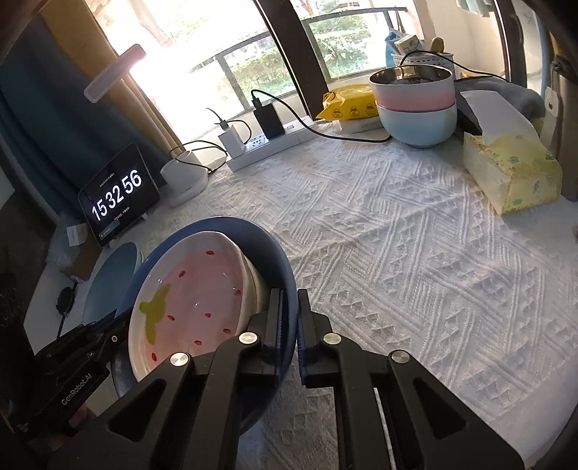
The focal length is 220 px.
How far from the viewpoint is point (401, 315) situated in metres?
0.145

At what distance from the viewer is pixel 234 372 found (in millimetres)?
60

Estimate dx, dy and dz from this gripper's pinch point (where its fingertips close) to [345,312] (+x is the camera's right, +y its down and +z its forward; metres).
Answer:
(0.047, 0.025, 0.039)

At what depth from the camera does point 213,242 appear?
0.483ft

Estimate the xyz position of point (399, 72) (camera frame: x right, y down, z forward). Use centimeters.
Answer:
(16.3, -23.5, 22.5)

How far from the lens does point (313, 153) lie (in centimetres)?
34.9

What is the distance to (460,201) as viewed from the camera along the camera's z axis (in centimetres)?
17.7

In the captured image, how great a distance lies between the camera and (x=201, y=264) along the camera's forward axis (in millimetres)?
162

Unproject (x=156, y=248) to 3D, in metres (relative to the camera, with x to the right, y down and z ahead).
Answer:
(-0.117, 0.011, 0.176)

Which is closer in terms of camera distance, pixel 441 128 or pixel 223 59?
pixel 441 128

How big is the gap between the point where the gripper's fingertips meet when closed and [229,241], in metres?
0.049

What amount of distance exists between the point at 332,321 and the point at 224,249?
10.1 centimetres

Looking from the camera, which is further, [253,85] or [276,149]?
[253,85]

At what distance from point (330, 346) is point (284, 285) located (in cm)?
4.5

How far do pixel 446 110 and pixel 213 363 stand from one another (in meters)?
0.309

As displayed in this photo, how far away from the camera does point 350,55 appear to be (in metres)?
1.401

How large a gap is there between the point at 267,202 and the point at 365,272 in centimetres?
17.5

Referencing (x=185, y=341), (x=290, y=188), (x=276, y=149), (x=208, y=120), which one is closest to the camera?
(x=185, y=341)

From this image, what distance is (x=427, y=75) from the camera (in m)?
0.195

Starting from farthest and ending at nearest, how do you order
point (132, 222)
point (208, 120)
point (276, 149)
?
point (208, 120)
point (132, 222)
point (276, 149)

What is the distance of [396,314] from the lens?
0.148m

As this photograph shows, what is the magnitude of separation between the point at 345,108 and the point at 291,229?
0.768 ft

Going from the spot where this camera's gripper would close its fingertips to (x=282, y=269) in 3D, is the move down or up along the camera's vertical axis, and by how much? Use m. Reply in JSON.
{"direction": "up", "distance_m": 0.019}

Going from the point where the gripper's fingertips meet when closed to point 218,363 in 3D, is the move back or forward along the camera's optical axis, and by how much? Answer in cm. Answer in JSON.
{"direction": "back", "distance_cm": 6.5}

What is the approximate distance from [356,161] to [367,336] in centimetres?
23.5

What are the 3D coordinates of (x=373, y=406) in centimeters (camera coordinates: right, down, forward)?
(2.4, 4.7, 4.4)

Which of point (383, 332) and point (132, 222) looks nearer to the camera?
point (383, 332)
